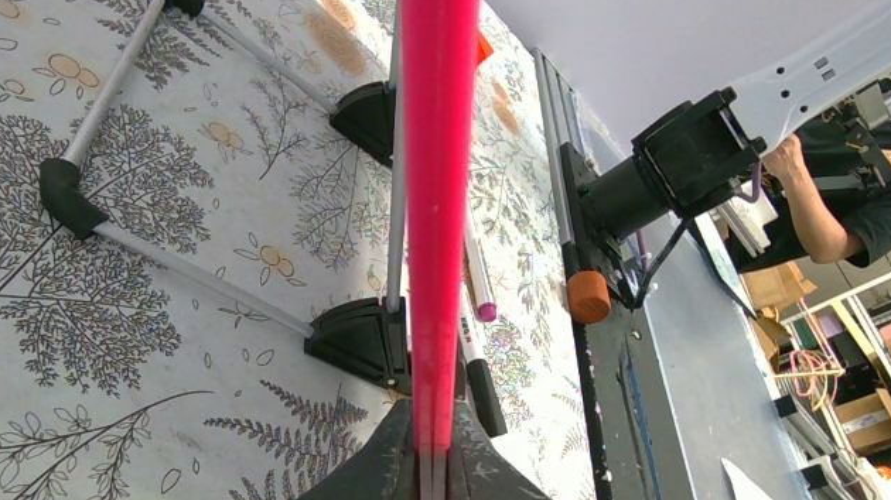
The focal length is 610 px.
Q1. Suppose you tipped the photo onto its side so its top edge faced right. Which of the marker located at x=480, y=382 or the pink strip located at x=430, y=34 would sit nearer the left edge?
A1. the marker

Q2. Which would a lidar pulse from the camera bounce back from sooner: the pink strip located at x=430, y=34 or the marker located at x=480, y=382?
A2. the pink strip

